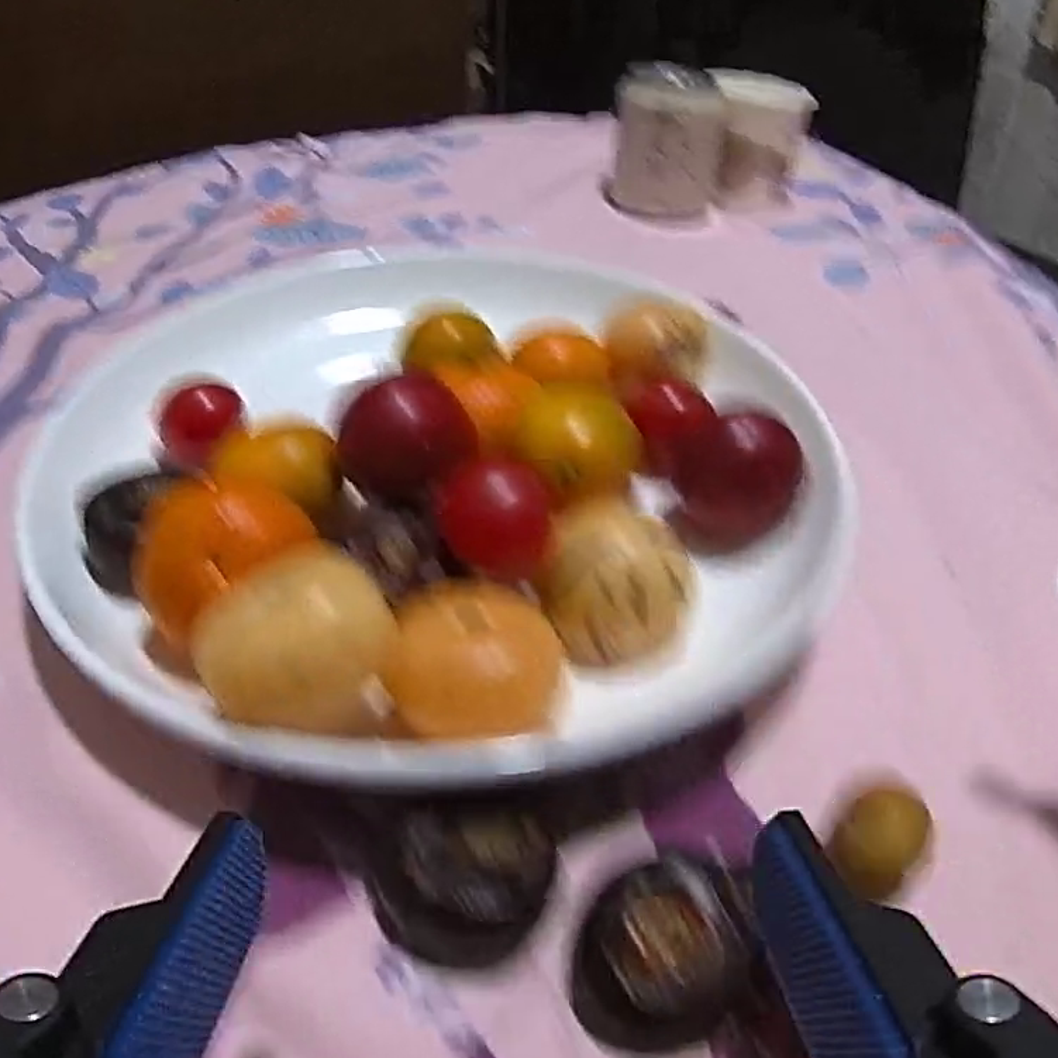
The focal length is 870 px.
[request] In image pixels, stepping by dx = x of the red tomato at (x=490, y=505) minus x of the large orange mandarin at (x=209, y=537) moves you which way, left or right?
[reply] right
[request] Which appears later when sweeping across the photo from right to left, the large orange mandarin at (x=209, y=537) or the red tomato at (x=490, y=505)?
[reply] the large orange mandarin
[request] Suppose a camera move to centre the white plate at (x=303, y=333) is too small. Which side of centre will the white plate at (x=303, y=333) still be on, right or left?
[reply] left
